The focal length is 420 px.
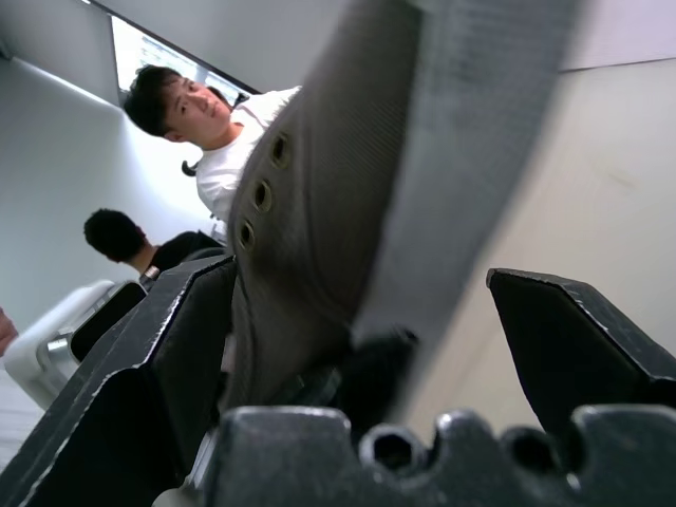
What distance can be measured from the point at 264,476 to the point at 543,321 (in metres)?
0.063

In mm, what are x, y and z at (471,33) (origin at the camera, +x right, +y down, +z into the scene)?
(29, -45, 85)

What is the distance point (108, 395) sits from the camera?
0.057 m

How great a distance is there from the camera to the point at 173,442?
66 mm

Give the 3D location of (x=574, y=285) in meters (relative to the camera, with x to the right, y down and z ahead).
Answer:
(0.046, 0.006, 0.079)

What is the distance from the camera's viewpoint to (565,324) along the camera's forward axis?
7.5 centimetres

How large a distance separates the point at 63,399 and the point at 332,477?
4.0 cm

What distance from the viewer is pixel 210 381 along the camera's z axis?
0.082 meters

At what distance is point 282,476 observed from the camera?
0.045 meters

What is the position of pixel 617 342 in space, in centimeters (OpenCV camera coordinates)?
(4.5, 1.4, 6.6)

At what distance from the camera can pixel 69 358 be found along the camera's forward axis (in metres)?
0.178

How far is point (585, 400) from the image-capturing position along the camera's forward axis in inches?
2.75

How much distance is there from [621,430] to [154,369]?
0.063 meters

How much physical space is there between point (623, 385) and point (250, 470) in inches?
2.23

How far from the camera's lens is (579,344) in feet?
0.236

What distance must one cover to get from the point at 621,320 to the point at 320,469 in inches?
2.29

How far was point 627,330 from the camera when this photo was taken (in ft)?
0.226

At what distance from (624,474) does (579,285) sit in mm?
40
